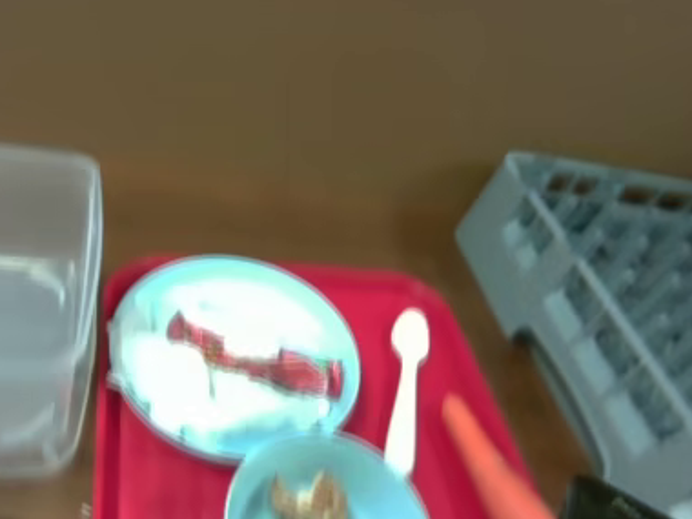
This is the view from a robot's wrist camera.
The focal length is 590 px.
Query: Would turning the camera to the right make the light blue plate @ [228, 447] drift toward the edge of the frame?
[a] no [b] yes
Result: b
Query: Hit the carrot @ [519, 514] from its right side, as seen in the image: would it move toward the picture's middle?
[a] yes [b] no
Result: a
Query: Suppose the photo fades out column by column, beginning on the right. Is the light blue plate @ [228, 447] gone before the middle of the picture?
[a] no [b] yes
Result: a
Query: Rotating the image by a full turn, which half holds the carrot @ [519, 514], left or right?
[a] left [b] right
Result: b
